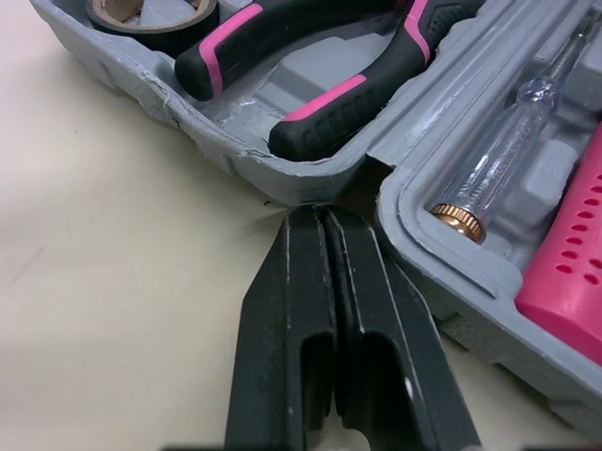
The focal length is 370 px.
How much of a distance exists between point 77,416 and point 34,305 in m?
0.030

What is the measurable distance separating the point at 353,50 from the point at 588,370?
0.108 meters

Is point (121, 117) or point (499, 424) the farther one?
point (121, 117)

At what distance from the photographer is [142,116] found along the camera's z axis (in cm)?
11.9

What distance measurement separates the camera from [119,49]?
0.329ft

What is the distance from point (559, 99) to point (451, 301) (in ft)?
0.284

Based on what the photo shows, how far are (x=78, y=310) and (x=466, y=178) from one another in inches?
3.93

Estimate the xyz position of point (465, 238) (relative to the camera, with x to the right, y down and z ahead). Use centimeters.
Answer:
(3.4, 0.3, 7.5)

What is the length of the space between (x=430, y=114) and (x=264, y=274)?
0.193 ft

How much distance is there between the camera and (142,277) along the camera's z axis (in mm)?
93

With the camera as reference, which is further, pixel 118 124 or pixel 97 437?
pixel 118 124

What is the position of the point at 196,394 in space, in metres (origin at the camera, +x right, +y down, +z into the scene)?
(-0.023, 0.036, 0.079)

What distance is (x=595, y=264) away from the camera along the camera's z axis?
7.3 cm

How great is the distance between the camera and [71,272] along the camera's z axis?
0.303 feet

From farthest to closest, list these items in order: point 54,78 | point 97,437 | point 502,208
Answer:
point 54,78, point 502,208, point 97,437

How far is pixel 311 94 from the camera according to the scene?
0.113 meters

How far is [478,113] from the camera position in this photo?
3.69 inches

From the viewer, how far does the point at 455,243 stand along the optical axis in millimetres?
74

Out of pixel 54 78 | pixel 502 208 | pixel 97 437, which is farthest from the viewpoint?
pixel 54 78

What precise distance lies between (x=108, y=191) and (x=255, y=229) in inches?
1.78

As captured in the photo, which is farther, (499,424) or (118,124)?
(118,124)

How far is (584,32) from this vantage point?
0.126 metres

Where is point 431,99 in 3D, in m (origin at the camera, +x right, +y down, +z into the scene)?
(0.033, -0.033, 0.095)
